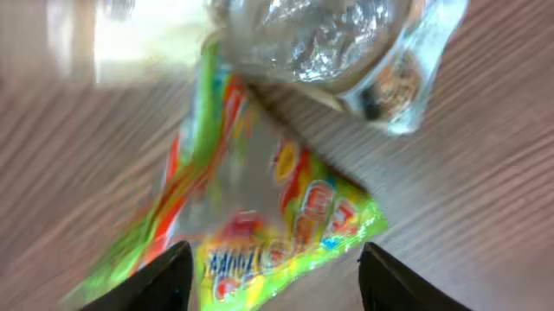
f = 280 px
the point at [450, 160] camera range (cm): 20.1
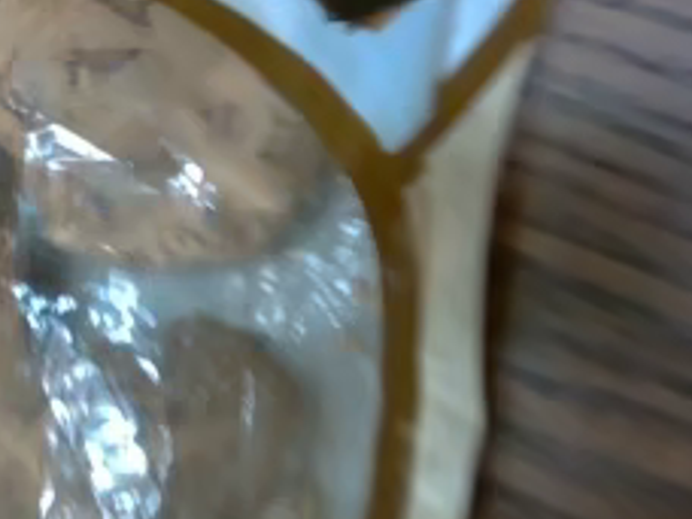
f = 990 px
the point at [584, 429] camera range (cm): 12.8
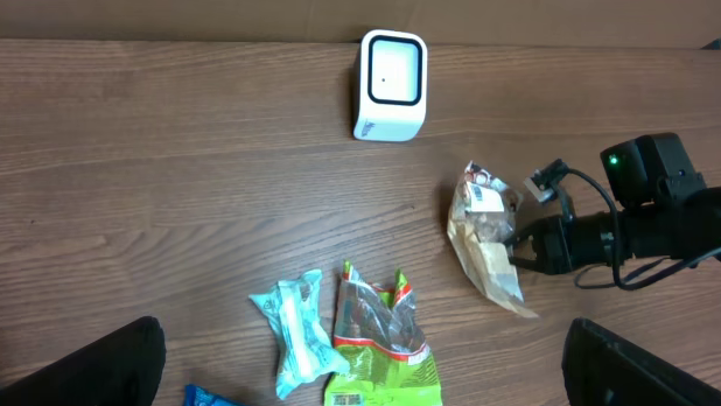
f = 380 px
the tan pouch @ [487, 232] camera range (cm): 48.5
